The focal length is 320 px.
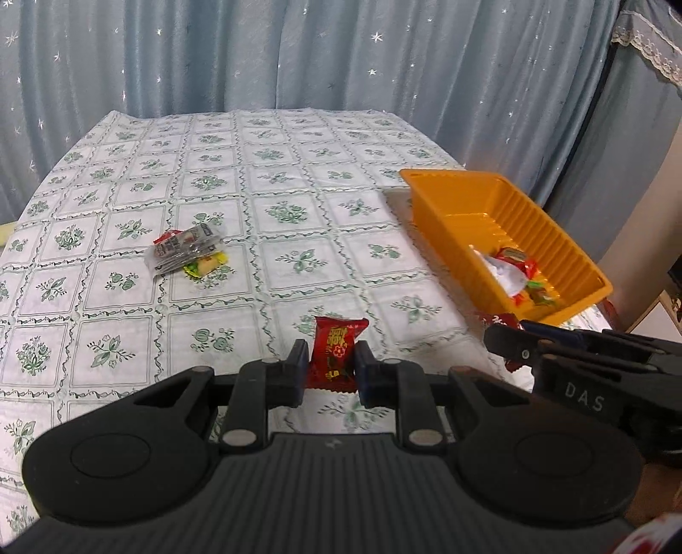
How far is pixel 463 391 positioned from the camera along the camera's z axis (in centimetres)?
7.9

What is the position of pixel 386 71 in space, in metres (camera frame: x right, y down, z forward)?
(0.145, -0.532, 0.730)

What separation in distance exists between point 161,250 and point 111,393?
5.95 inches

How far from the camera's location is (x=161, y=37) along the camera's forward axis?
513mm

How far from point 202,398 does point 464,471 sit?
6.9 centimetres

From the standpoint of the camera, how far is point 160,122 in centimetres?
59.8

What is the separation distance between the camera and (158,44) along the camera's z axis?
0.522 m

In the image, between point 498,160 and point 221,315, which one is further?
point 498,160

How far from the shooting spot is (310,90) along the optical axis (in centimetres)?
76.7

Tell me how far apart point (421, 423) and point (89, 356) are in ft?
0.953

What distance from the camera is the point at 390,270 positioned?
356 mm

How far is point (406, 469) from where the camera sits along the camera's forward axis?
0.167ft

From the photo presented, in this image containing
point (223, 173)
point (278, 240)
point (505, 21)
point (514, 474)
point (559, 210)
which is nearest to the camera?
point (514, 474)

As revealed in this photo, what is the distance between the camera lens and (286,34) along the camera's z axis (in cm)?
60.1

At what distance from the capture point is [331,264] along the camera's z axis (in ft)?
1.153

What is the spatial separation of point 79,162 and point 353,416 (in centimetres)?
63.0

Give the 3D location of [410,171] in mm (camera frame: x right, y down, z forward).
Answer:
(104, -132, 404)

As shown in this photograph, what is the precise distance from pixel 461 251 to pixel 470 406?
0.271 metres

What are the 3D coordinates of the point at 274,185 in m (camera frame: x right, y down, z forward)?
(-0.084, -0.122, 0.443)

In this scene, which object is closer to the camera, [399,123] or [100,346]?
[100,346]

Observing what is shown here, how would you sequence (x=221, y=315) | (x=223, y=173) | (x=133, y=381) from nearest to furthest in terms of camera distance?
1. (x=133, y=381)
2. (x=221, y=315)
3. (x=223, y=173)

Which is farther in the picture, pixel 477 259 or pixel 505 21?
pixel 505 21

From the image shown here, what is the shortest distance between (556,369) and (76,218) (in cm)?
52.1
